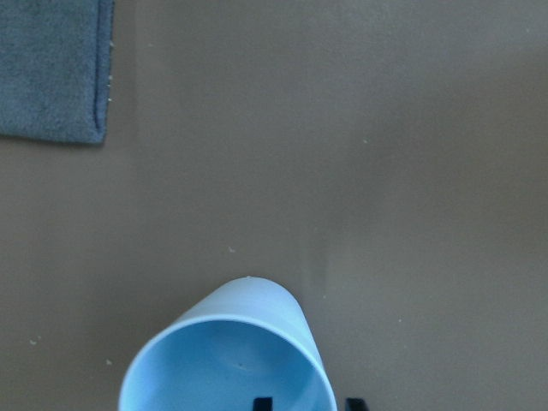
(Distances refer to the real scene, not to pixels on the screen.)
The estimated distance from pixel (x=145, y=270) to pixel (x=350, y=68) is 6.1 inches.
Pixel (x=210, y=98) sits 8.2 inches from the camera.
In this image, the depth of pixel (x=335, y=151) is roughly 8.2 inches.
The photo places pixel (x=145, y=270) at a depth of 8.7 inches.
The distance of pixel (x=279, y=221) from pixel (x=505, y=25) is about 5.9 inches.
